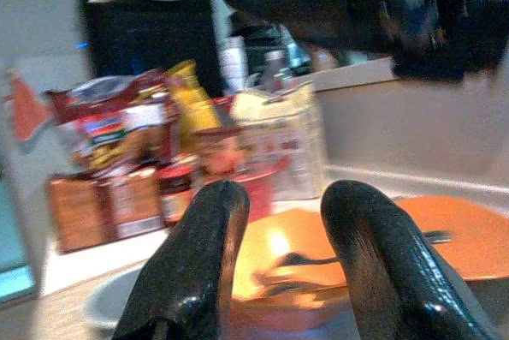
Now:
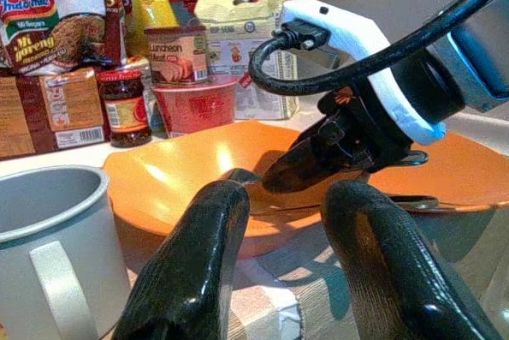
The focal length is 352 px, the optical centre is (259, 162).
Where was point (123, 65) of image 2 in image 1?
[174, 162]
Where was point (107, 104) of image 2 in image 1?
[163, 197]
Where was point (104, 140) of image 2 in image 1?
[159, 227]
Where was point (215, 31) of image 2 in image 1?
[250, 128]
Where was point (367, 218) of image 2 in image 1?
on the gripper
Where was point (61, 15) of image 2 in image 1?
[127, 129]
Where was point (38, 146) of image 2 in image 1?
[105, 236]
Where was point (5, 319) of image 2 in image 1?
out of view
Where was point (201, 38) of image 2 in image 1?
[240, 136]
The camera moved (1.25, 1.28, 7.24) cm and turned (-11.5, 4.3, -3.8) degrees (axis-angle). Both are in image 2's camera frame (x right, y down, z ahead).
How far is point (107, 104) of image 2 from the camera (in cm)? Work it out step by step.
Match in image 1: (163, 197)
Lens distortion: small
Without the rotation = (163, 197) rotated by (11.5, -4.3, 3.8) degrees = (134, 119)
Parallax in x = 134 - 107 = 27 px
Pixels from centre = 134 - 259 = -125 px
Depth = (focal length * move right - pixels from centre * move ahead) / parallax = (352 * 1.25 - (-125) * 7.24) / 27 = (440 - (-905)) / 27 = 1345 / 27 = 49.8 cm
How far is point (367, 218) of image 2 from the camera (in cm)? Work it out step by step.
Match in image 1: it moves with the camera, so can't triangulate
Depth by eye ≈ 7.5 cm
